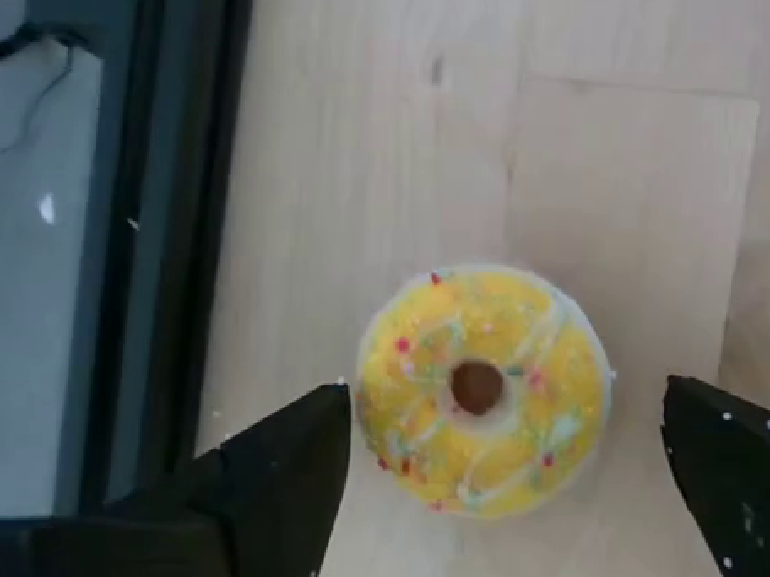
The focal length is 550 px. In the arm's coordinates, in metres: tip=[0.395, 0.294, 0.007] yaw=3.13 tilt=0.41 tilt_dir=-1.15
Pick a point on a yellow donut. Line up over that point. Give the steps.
Yellow donut: at (483, 434)
Where the gripper would land: (502, 392)
Offset right in the picture ≈ -0.004 m
Offset up in the picture ≈ -0.007 m
Picture right, in the arm's axes = (cos(yaw), sin(yaw)) = (cos(3.13), sin(3.13)) = (-1.000, 0.012)
Picture up, in the arm's axes = (-sin(yaw), cos(yaw)) = (-0.012, -1.000)
Move = offset right × picture right + offset up × picture up = -0.004 × (-1.000, 0.012) + (-0.007) × (-0.012, -1.000) = (0.004, 0.007) m
New position = tip + move = (0.395, 0.294) + (0.004, 0.007) = (0.399, 0.301) m
Length of the move = √(0.004² + 0.007²) = 0.008 m
Lined up before moving (within 0.02 m)? 0.008 < 0.02, so yes
